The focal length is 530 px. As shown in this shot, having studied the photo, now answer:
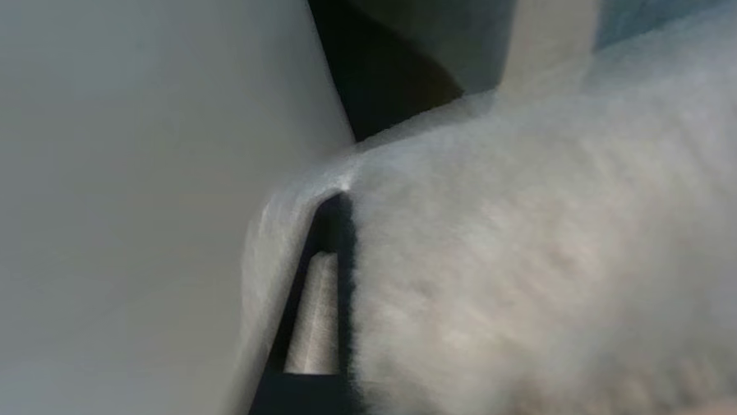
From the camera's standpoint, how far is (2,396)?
0.270 m

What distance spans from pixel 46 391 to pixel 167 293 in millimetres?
89

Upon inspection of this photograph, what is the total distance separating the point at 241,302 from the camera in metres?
0.360

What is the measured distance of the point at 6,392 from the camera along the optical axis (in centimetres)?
27.1

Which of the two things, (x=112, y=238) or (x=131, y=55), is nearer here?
(x=131, y=55)

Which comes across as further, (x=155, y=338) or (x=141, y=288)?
(x=155, y=338)

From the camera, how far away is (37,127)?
7.25 inches

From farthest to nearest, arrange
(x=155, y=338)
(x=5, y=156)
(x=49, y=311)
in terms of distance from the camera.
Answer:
(x=155, y=338) → (x=49, y=311) → (x=5, y=156)

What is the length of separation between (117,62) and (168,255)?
0.119 metres

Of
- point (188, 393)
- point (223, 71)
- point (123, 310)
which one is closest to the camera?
point (223, 71)

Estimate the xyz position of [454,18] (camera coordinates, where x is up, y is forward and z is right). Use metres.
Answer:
(0.131, 0.378, 0.059)

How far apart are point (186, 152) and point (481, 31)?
22.3cm

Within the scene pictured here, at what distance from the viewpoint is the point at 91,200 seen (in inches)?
8.66

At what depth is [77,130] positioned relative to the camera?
0.638 ft

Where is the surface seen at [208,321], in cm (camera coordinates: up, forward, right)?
(-7.7, 34.8, -10.8)

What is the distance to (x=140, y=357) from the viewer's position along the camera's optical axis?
1.074 ft

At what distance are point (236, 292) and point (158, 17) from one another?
20.3 centimetres

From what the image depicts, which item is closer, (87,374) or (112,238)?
(112,238)

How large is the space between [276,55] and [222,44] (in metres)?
0.027

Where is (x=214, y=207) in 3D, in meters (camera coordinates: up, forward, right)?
(0.000, 0.273, -0.080)

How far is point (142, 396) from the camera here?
363 millimetres

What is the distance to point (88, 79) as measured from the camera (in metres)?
0.184

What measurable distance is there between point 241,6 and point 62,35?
65 millimetres
